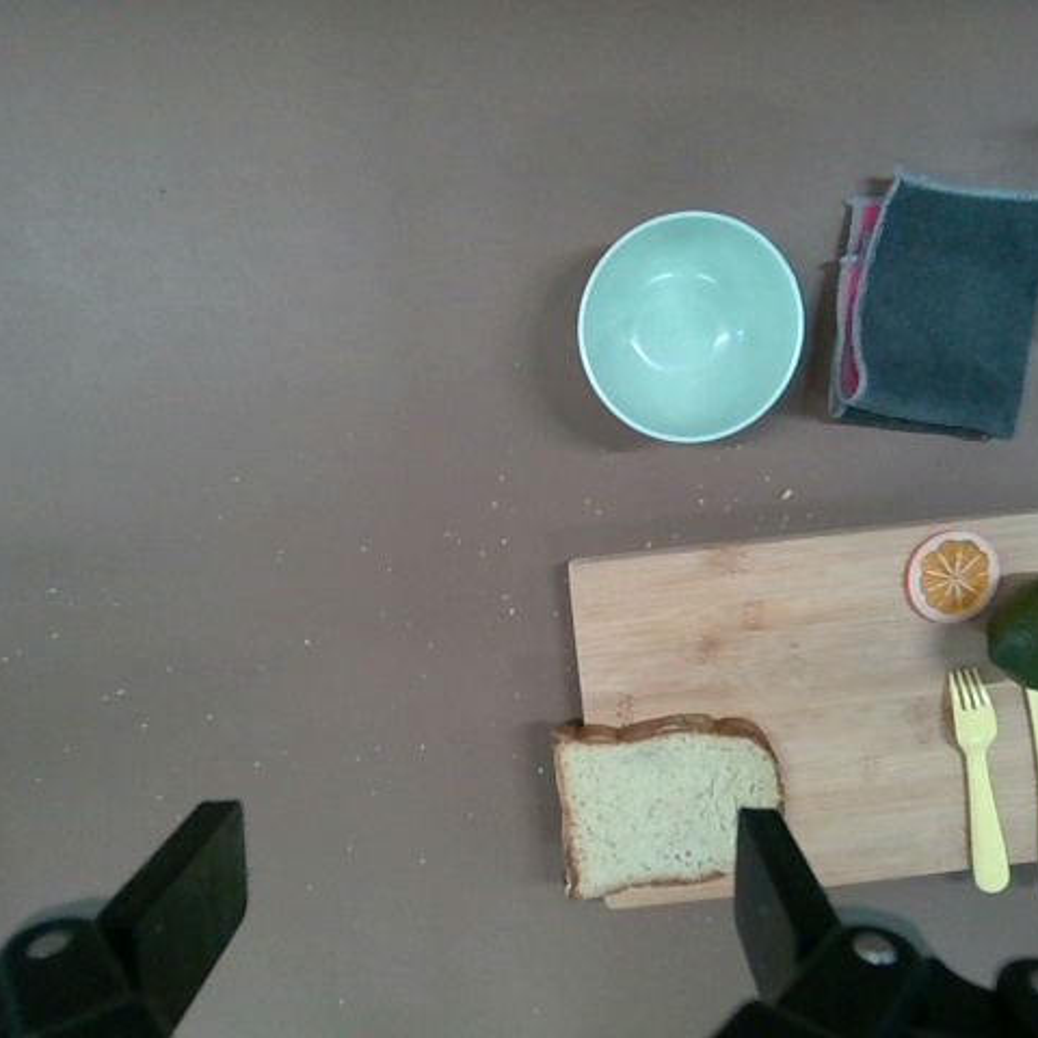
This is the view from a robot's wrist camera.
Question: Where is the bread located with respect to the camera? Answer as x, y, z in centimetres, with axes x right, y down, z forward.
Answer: [6.4, 16.6, 51.9]

